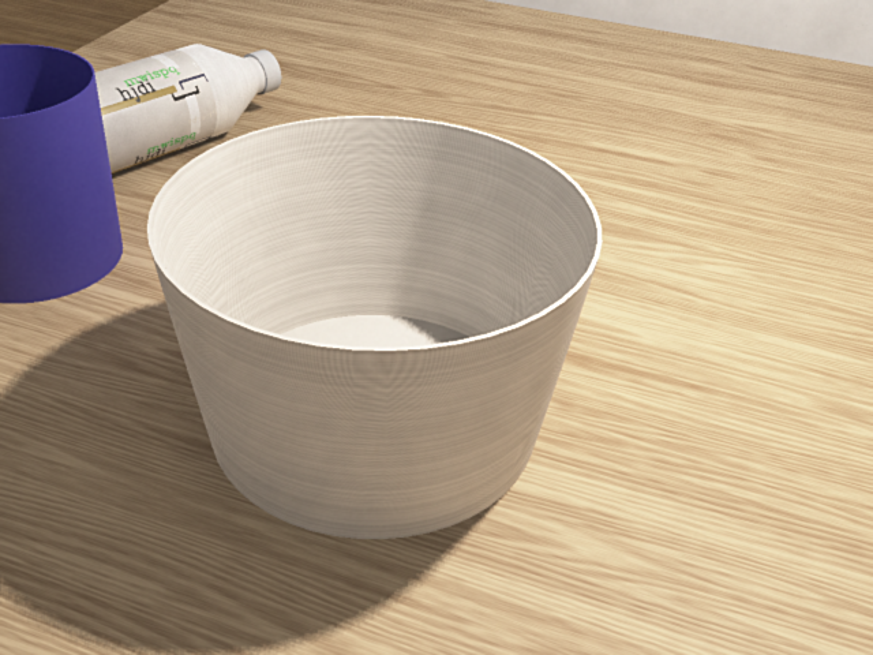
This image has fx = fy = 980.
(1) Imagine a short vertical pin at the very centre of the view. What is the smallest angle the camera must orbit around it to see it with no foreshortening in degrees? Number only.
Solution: 37
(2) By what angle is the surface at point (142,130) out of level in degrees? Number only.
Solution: 84
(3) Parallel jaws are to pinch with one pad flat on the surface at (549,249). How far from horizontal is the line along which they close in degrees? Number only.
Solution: 7
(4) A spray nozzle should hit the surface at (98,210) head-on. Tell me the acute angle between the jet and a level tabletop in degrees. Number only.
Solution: 0
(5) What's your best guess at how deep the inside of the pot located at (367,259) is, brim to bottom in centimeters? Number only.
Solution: 11
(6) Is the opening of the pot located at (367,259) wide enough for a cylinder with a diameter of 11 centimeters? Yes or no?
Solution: Yes
